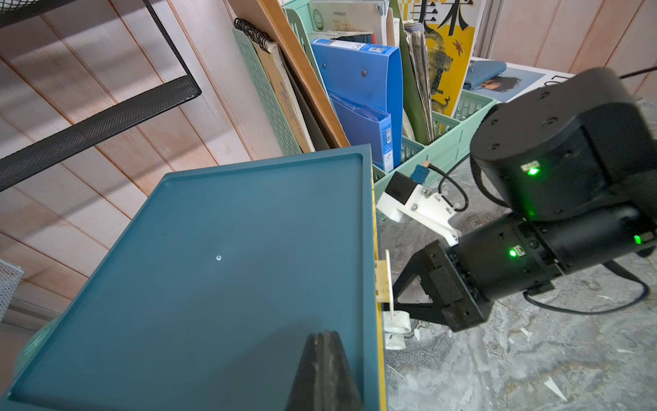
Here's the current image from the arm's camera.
The depth of the white tab handles at (398,320) is 0.20 meters.
The depth of point (234,204) is 0.18 meters.
The depth of point (430,367) is 0.26 meters.
The depth of point (69,332) is 0.14 meters.
The depth of point (61,192) is 0.37 meters.
The depth of point (246,132) is 0.46 meters.
The direct distance between point (61,192) and the white tab handles at (398,320) works out to 0.52 meters.
The photo places point (61,193) at a depth of 0.37 meters.
